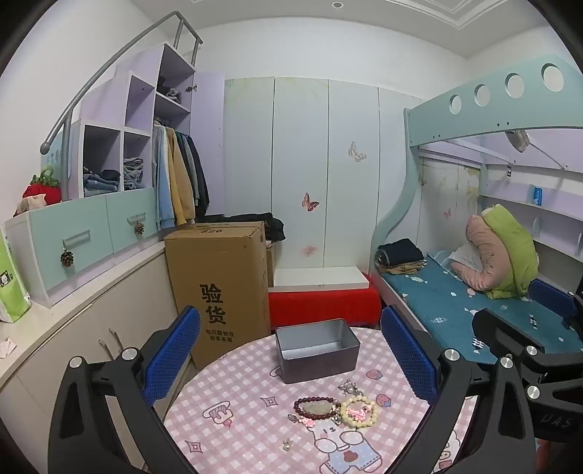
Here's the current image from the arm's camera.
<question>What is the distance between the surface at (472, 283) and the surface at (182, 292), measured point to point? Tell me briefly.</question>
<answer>Roughly 178 centimetres in a straight line.</answer>
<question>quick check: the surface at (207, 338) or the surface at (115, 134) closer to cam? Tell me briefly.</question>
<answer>The surface at (115, 134) is closest.</answer>
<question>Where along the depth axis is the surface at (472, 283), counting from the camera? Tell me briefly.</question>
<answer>It's 116 centimetres away.</answer>
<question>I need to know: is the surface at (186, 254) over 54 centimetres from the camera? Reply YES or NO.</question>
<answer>YES</answer>
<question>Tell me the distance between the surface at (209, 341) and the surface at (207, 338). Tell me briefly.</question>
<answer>~2 centimetres</answer>
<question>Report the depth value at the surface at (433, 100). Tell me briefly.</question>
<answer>102 centimetres or so.</answer>
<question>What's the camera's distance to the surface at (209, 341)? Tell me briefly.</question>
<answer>About 108 centimetres.</answer>
